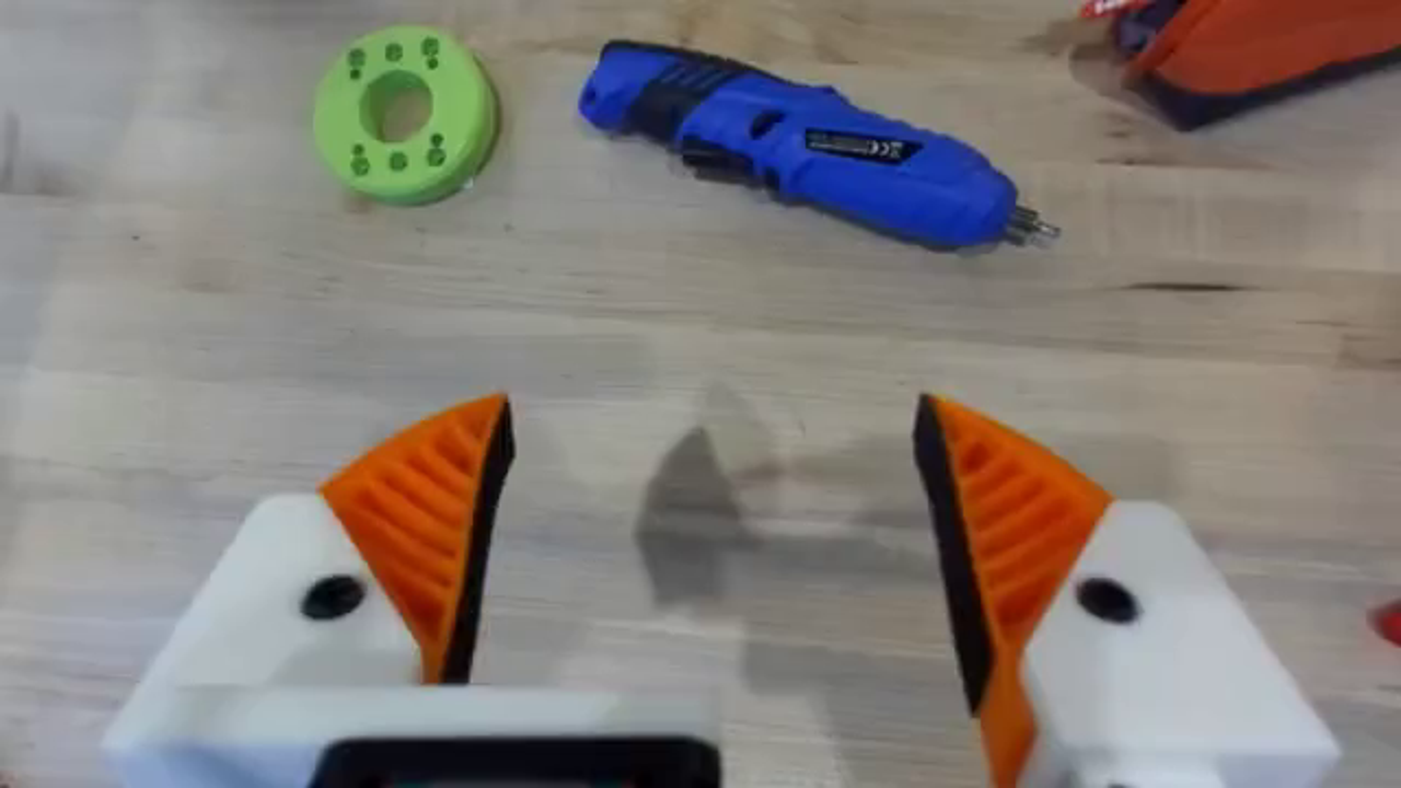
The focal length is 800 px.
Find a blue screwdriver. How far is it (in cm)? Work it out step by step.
Location: (811, 160)
Opposite edges: (590, 75), (1034, 219)
Span in pixels = √((1034 - 590)² + (219 - 75)²) = 467 px
Actual span ≈ 21.9 cm
Depth = focal length × actual span / span in pixels = 800 × 21.9 / 467 = 37.5 cm
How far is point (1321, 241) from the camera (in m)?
0.372
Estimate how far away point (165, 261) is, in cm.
41.6
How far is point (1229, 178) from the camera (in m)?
0.378
